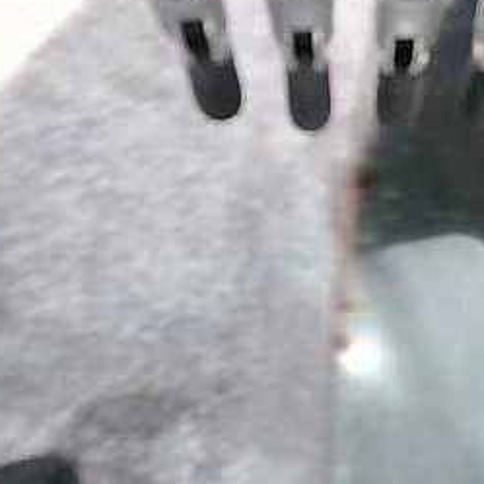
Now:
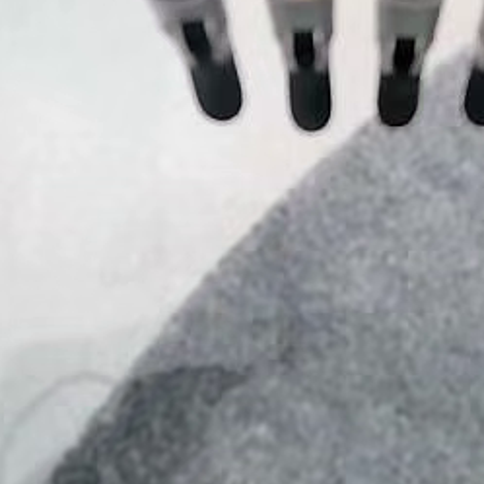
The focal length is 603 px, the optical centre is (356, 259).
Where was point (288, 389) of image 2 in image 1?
[7, 343]
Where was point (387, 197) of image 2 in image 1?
[77, 119]
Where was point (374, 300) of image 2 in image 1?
[86, 228]
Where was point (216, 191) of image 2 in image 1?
out of view
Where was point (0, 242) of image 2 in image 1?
out of view
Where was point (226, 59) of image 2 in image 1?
on the gripper
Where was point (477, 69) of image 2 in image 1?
on the gripper
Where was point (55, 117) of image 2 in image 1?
out of view
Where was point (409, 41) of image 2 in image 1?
on the gripper
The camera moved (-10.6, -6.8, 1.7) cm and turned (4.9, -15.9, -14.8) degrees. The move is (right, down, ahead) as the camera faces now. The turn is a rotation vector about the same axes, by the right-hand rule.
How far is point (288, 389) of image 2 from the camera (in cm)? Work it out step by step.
Same point in image 1: (7, 343)
Lens distortion: small
Corrected for the turn = (7, 343) rotated by (-4.9, 15.9, 14.8) degrees = (186, 321)
Parallax in x = 186 - 288 = -102 px
Pixels from centre = 186 - 356 = -170 px
Depth = (focal length · move right - pixels from centre · move ahead) / parallax = (603 · (-10.6) - (-170) · 1.7) / (-102) = (-6391.8 - (-289)) / (-102) = -6102.8 / (-102) = 59.8 cm
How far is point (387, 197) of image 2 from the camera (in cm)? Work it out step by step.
Same point in image 1: (77, 119)
Lens distortion: small
Corrected for the turn = (77, 119) rotated by (-4.9, 15.9, 14.8) degrees = (296, 141)
Parallax in x = 296 - 387 = -91 px
Pixels from centre = 296 - 356 = -60 px
Depth = (focal length · move right - pixels from centre · move ahead) / parallax = (603 · (-10.6) - (-60) · 1.7) / (-91) = (-6391.8 - (-102)) / (-91) = -6289.8 / (-91) = 69.1 cm
